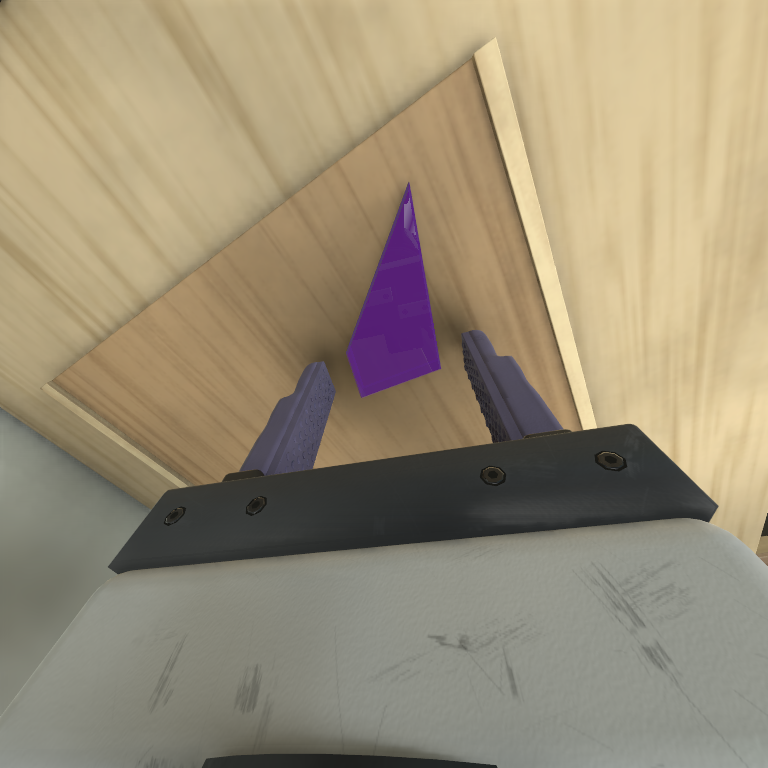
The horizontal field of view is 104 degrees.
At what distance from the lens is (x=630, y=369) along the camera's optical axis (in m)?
0.179

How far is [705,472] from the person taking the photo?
0.224 metres

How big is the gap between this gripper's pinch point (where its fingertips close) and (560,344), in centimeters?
9.0

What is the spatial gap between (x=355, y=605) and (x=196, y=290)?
16.5 cm

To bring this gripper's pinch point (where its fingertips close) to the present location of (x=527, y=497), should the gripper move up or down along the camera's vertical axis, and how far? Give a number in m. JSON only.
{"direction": "down", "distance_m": 0.030}

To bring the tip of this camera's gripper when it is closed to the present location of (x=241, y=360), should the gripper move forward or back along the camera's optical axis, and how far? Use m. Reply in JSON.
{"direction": "forward", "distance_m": 0.023}

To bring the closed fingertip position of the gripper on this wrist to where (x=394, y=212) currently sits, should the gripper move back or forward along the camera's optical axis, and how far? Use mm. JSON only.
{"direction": "back", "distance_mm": 21}

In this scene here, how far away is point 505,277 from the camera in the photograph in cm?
14.4

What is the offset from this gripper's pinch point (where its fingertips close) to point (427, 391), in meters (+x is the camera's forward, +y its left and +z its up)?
(0.030, -0.022, -0.015)

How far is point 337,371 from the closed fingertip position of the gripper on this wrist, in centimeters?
4.1

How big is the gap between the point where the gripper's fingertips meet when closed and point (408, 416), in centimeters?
5.3

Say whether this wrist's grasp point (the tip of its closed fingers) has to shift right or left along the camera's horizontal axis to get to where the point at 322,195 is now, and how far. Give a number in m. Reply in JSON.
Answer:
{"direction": "left", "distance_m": 0.032}

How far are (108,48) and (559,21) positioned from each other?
16.8 centimetres

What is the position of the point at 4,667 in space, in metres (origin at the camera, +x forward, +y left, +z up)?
(0.180, 0.231, -0.172)

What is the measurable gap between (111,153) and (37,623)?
0.955 ft

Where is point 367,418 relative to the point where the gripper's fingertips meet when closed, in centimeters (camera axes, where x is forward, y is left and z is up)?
(4.4, 1.6, -3.3)

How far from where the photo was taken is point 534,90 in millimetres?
115

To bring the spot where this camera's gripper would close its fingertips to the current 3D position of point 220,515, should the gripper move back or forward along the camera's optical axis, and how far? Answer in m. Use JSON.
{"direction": "back", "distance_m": 0.087}

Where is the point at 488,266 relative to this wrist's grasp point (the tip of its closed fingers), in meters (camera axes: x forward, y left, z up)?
(-0.010, -0.045, 0.046)

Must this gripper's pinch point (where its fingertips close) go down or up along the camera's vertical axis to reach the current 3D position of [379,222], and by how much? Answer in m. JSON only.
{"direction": "up", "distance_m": 0.063}
